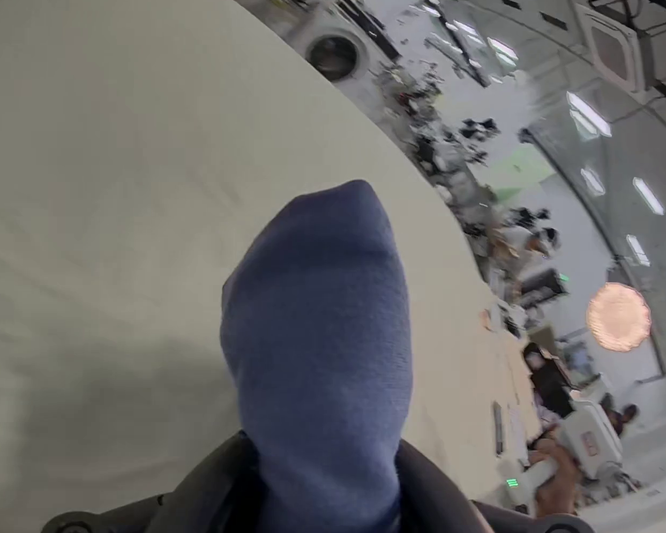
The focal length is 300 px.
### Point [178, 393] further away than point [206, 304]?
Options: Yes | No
No

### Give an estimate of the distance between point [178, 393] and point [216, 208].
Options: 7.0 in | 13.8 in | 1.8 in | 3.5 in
7.0 in

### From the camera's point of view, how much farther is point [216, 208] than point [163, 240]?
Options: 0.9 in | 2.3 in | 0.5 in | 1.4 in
2.3 in

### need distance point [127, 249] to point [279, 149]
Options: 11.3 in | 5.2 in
11.3 in

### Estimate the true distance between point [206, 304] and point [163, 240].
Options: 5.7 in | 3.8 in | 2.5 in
2.5 in

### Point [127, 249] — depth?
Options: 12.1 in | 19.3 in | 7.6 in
7.6 in

